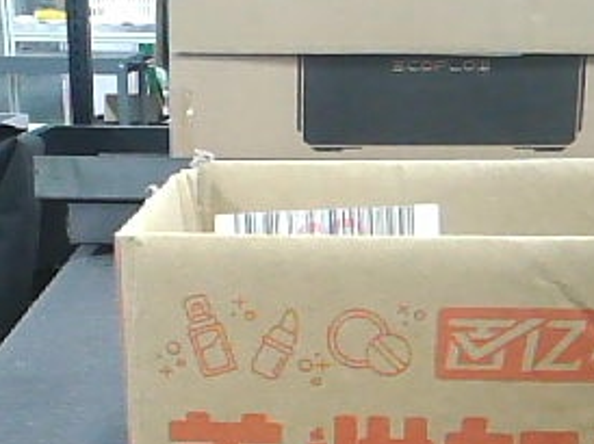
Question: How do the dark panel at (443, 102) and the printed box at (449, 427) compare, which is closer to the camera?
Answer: That's the printed box.

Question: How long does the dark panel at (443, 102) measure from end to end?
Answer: It's about 22.9 centimetres long.

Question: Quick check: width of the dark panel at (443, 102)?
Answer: Probably around 6.9 centimetres.

